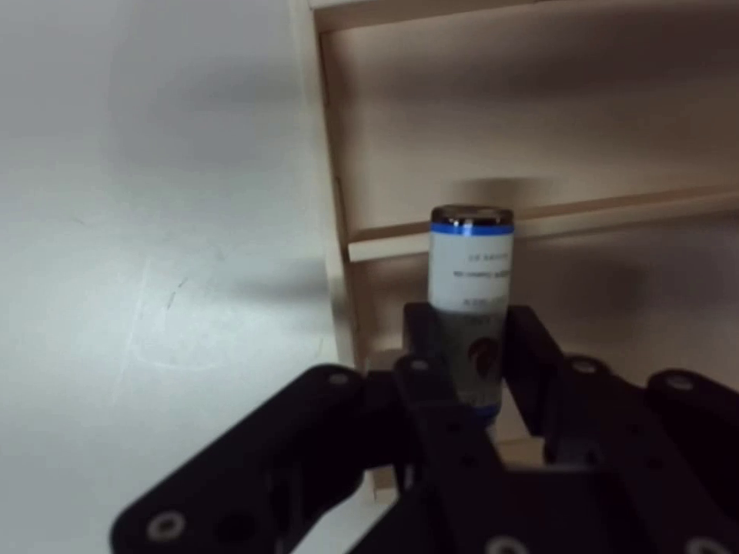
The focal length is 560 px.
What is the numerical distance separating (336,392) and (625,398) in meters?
0.057

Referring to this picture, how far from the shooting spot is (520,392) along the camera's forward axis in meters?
0.151

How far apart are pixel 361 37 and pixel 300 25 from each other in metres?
0.025

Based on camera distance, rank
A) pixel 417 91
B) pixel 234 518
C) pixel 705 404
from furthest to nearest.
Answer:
1. pixel 417 91
2. pixel 705 404
3. pixel 234 518

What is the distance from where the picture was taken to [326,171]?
0.202 metres

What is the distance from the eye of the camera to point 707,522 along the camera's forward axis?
2.90 inches

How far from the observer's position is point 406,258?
221 millimetres

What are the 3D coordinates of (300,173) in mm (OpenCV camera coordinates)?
(-27, -40, 220)

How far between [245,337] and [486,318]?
0.350 feet

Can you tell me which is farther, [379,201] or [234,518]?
[379,201]

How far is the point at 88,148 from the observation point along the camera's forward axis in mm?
218

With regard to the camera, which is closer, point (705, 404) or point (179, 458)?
point (705, 404)

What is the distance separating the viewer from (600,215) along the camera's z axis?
22.1cm

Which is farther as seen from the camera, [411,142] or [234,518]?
[411,142]

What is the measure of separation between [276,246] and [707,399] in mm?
155

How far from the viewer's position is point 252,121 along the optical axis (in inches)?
8.58

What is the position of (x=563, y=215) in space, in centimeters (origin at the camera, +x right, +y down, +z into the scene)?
(7.5, -2.4, 21.9)

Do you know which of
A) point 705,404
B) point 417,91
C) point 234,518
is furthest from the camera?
point 417,91

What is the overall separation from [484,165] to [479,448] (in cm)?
14.9

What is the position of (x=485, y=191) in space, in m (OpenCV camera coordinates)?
(0.045, -0.034, 0.221)

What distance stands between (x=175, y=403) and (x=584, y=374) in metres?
0.165

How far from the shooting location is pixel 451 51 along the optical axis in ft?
0.706

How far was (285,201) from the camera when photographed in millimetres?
221
